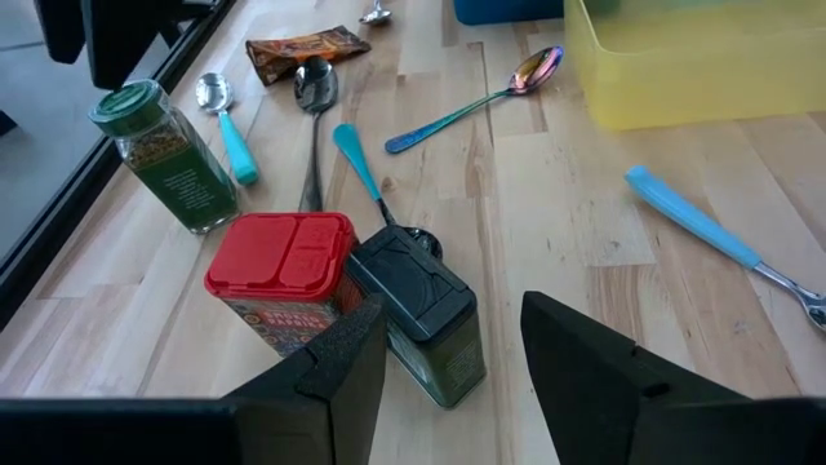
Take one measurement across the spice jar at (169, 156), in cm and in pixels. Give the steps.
Physical size ≈ 4.7 cm
Edges: (141, 179), (198, 134)
Size in the image = sqrt((198 - 141)^2 + (179 - 134)^2) = 73 px
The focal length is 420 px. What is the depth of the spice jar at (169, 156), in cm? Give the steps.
Distance = focal length * physical size / size in the image = 420 * 4.7 / 73 = 27.0 cm
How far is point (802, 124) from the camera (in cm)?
28.9
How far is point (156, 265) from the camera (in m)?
0.314
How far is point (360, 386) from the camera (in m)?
0.077
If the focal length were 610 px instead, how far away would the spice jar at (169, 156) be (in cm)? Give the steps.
Distance = focal length * physical size / size in the image = 610 * 4.7 / 73 = 39.3 cm
